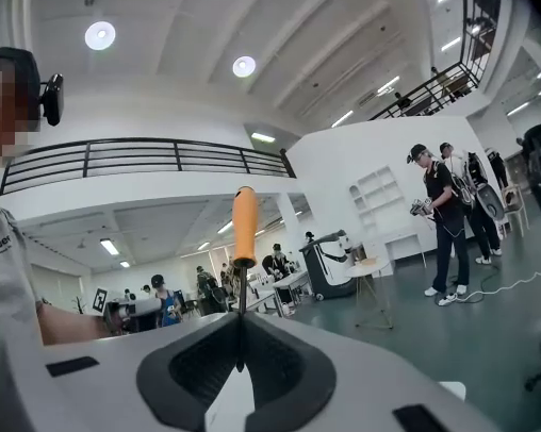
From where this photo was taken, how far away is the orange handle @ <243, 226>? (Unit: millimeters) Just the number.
119

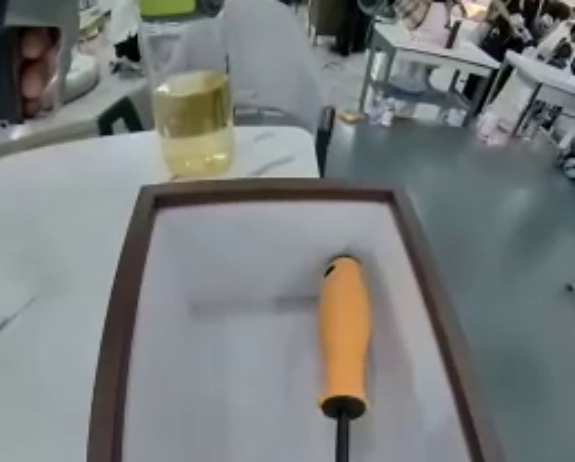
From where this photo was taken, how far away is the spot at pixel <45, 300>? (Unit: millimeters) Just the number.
230

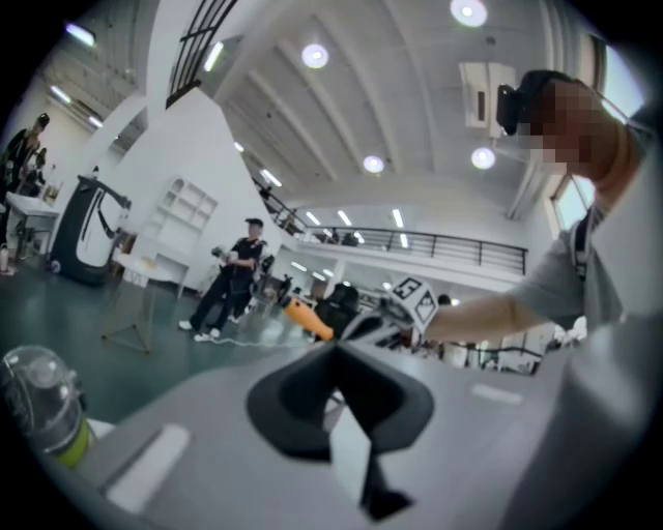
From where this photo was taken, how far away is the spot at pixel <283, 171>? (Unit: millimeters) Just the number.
7021

